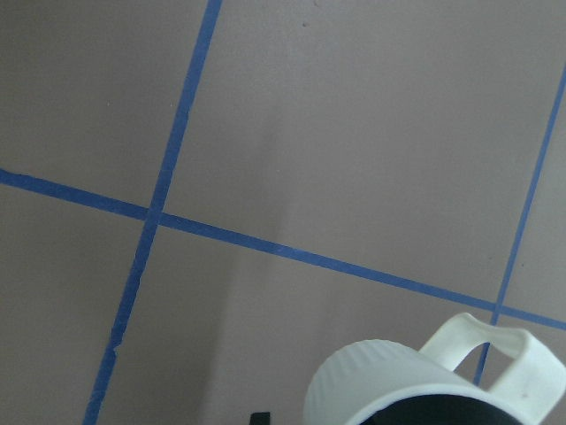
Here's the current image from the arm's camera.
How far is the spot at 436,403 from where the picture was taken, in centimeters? 20.3cm.
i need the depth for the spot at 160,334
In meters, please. 0.319m.
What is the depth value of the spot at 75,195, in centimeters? 28.6cm.
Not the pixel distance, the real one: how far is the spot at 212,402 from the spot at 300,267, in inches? 5.2in.
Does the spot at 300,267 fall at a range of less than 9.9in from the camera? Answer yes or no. No.
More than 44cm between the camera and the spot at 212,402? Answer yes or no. No.
